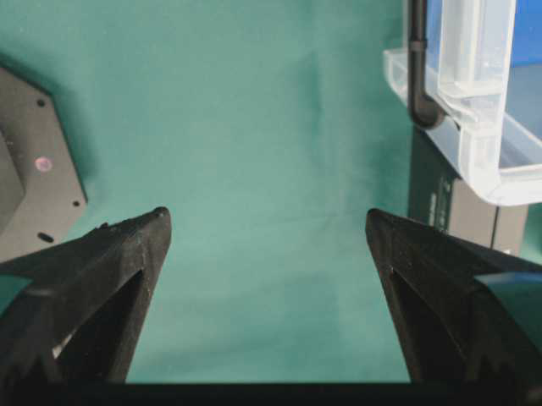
In camera coordinates, pixel <41, 71> has a depth of 37.0cm.
Ranking pixel <135, 151> and pixel <201, 332> by depth, the farther comes out as pixel <201, 332>.
The distance from the camera to pixel <171, 90> comes out to 38.4cm.
Looking at pixel <87, 109> and pixel <511, 170>, the one further back is pixel <87, 109>.
The picture puts pixel <484, 191> at a depth of 25.7cm.
As the crow flies, pixel <171, 90> to pixel <484, 191> is 22.5cm.
